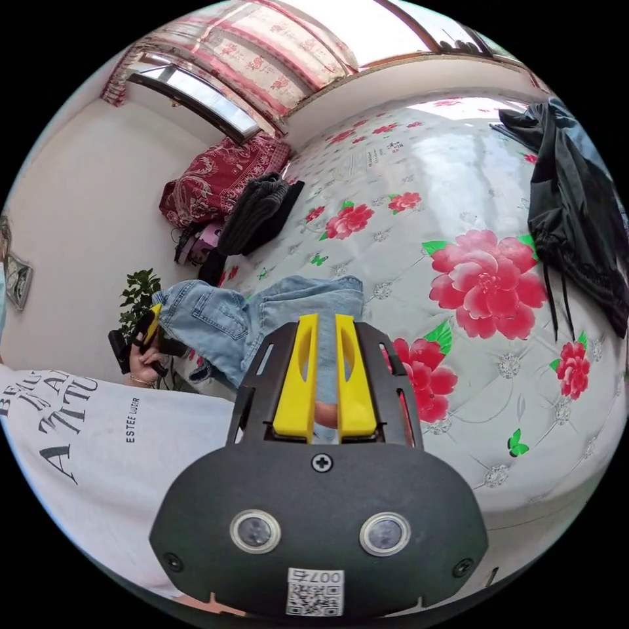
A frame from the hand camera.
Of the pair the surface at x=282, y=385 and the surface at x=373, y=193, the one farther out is the surface at x=373, y=193.
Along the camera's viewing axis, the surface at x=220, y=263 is 933 mm out.
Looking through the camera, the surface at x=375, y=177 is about 446 mm away.
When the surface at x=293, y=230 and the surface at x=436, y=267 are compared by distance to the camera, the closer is the surface at x=436, y=267.
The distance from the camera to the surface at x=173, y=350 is 749 mm.
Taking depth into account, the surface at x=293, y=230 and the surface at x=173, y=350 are 796 mm apart.
